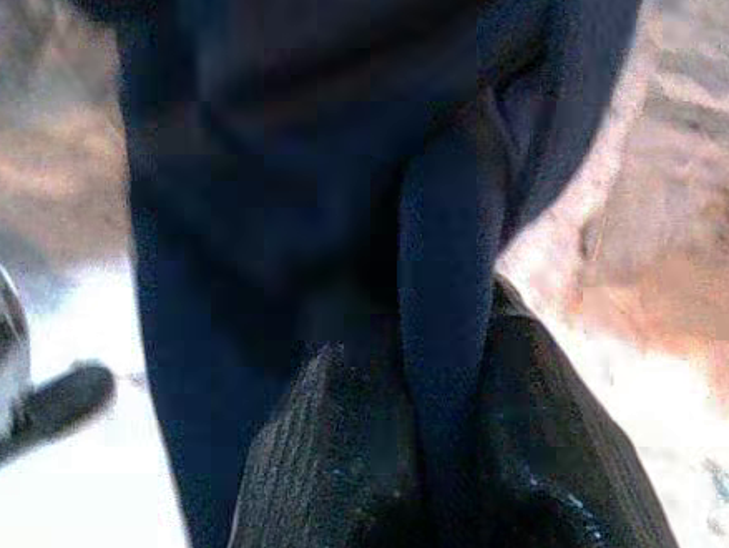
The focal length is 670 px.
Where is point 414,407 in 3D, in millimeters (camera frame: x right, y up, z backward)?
(5, -14, -69)

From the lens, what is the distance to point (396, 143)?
0.08 meters

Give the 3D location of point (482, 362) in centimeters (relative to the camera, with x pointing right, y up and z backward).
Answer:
(1.3, -0.9, -7.2)

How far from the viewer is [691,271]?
0.99 metres

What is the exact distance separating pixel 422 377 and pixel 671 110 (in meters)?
1.21

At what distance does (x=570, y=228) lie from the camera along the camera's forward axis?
0.99m

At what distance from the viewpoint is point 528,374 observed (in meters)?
0.07

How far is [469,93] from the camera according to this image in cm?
7.5

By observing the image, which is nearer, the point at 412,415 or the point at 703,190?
the point at 412,415

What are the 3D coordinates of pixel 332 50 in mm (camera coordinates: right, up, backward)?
(-4, 26, -79)

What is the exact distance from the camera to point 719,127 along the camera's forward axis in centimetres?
113.0

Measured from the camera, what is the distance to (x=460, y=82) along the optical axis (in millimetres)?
75

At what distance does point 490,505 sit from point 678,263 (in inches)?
40.91

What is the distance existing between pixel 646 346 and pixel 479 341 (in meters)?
0.94

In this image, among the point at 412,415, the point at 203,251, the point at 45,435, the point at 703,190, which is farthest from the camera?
the point at 703,190

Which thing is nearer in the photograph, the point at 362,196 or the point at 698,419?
the point at 362,196

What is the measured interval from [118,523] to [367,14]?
75.8cm

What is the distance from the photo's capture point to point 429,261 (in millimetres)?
72

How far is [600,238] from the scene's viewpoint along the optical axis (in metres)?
0.99

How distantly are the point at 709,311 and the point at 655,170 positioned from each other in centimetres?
24.4

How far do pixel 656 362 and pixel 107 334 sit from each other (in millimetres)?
723

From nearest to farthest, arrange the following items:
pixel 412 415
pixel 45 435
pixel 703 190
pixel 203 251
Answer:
pixel 412 415, pixel 203 251, pixel 45 435, pixel 703 190

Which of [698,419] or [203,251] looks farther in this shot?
[698,419]
